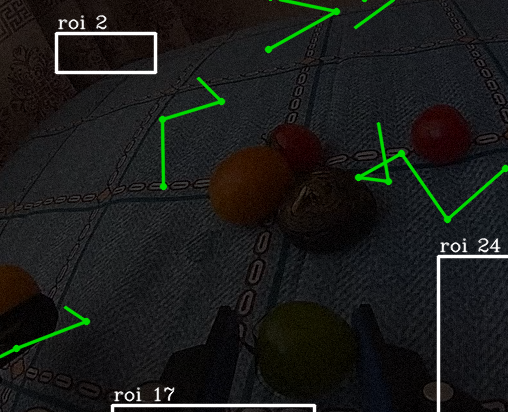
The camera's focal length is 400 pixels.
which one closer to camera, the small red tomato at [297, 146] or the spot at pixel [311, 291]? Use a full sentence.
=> Of the small red tomato at [297, 146] and the spot at pixel [311, 291], the shallower in depth is the spot at pixel [311, 291].
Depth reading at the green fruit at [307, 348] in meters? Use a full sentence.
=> The green fruit at [307, 348] is at a depth of 0.102 m.
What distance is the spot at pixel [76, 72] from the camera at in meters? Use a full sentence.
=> The range from the camera to the spot at pixel [76, 72] is 0.583 m.
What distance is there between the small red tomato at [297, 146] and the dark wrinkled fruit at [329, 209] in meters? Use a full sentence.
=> Measured in 3D, the distance from the small red tomato at [297, 146] to the dark wrinkled fruit at [329, 209] is 0.050 m.
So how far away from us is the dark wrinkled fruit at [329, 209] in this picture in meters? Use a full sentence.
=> The dark wrinkled fruit at [329, 209] appears at a camera distance of 0.156 m.
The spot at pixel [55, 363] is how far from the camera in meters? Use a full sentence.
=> The spot at pixel [55, 363] appears at a camera distance of 0.171 m.
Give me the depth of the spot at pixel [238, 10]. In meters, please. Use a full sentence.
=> Measured from the camera, the spot at pixel [238, 10] is 1.051 m away.
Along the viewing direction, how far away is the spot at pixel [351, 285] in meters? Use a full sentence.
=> The distance from the camera to the spot at pixel [351, 285] comes out to 0.150 m.
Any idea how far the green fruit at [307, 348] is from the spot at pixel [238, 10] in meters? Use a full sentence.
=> In the real scene, the green fruit at [307, 348] and the spot at pixel [238, 10] are separated by 1.126 m, point to point.
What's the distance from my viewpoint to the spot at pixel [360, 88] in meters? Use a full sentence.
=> In this image, the depth of the spot at pixel [360, 88] is roughly 0.239 m.
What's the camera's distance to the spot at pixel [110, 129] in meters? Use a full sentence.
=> The spot at pixel [110, 129] appears at a camera distance of 0.336 m.
